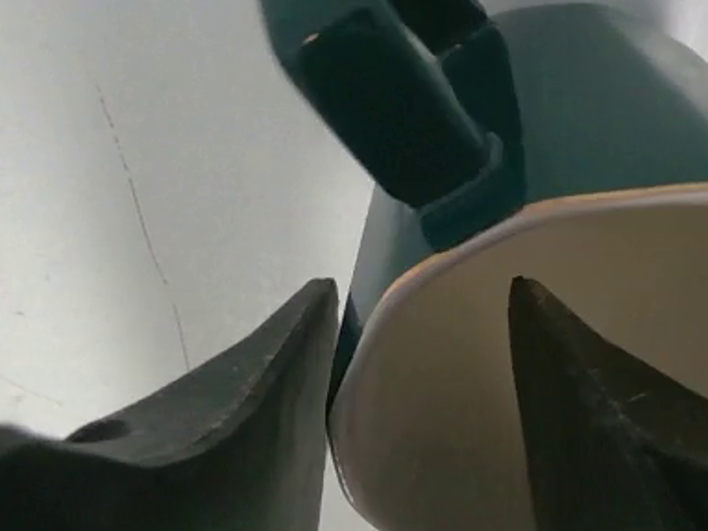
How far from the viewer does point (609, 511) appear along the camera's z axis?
66 millimetres

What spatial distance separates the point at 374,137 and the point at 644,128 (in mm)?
35

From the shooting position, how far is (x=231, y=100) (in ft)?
0.63

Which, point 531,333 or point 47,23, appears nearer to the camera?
point 531,333

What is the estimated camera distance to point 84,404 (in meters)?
0.27

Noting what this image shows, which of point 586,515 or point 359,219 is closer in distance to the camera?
point 586,515

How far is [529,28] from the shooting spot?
0.14m

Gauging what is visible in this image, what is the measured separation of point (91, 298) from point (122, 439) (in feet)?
0.58

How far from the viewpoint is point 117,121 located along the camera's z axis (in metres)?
0.20

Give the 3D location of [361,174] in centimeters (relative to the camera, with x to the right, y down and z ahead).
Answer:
(0.2, -2.6, 20.4)

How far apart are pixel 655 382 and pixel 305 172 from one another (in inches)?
5.28

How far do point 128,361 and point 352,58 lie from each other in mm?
190

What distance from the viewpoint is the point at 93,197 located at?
215 mm

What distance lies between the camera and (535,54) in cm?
12.5

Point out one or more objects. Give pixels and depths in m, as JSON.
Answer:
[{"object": "mug", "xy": [642, 111], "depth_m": 0.095}, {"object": "handle", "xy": [383, 74], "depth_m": 0.090}]

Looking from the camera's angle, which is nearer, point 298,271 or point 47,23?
point 47,23

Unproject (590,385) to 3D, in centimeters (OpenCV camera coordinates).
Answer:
(2.9, 1.5, 8.7)

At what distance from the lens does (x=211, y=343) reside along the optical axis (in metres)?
0.25
